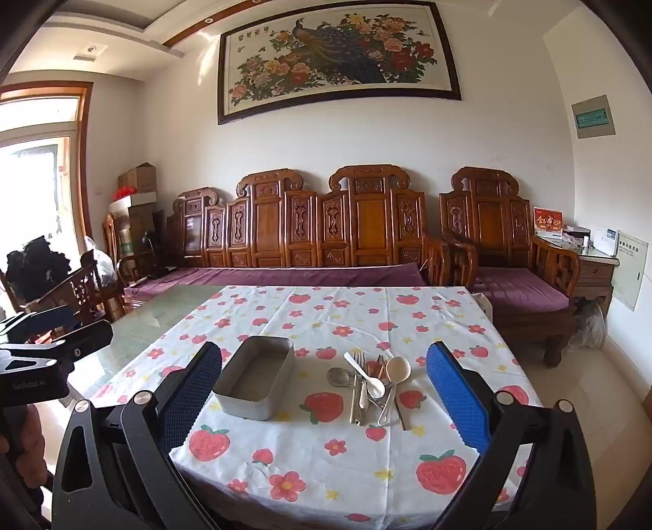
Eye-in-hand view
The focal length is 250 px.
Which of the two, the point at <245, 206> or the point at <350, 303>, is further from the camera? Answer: The point at <245, 206>.
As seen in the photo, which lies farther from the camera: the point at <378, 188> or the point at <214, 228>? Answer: The point at <214, 228>.
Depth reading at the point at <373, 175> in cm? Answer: 150 cm.
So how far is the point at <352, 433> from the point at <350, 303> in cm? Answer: 51 cm.
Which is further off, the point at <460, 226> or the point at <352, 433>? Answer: The point at <460, 226>.
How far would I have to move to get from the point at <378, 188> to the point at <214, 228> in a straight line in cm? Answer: 126 cm.
